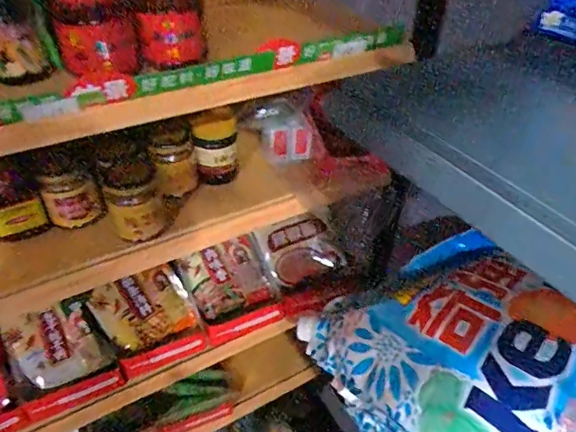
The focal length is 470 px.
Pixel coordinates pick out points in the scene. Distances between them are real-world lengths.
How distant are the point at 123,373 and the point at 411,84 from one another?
67.2 centimetres

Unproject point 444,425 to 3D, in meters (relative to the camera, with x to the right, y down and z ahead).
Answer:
(0.158, 0.211, 0.469)

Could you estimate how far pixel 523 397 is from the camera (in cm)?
44.8

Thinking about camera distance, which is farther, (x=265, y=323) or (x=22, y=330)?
(x=265, y=323)

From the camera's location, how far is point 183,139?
2.224 feet

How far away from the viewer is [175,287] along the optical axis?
0.901 meters

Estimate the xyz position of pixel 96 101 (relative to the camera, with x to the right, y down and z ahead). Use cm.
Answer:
(-21.1, -12.6, 51.1)

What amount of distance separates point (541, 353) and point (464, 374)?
0.082 m

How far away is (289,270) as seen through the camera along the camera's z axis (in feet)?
3.149

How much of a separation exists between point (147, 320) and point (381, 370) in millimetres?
485

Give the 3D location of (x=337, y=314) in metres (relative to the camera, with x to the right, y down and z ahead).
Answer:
(0.071, 0.141, 0.664)

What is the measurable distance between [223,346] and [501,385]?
1.833 ft

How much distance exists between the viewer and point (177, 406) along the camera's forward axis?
962 millimetres

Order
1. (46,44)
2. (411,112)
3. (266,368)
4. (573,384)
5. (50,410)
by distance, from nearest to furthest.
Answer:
(573,384) → (46,44) → (411,112) → (50,410) → (266,368)

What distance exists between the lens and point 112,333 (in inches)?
32.22

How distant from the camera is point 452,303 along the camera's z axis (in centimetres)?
59.3

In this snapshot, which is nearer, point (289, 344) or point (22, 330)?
point (22, 330)

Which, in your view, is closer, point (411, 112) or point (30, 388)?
point (411, 112)

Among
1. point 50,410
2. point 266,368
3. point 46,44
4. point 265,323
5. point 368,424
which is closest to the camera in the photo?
point 46,44

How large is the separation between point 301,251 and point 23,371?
54.5cm

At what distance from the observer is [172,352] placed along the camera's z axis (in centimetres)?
85.6

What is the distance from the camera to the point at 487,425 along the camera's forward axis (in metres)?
0.445

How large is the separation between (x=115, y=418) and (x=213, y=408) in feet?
0.696
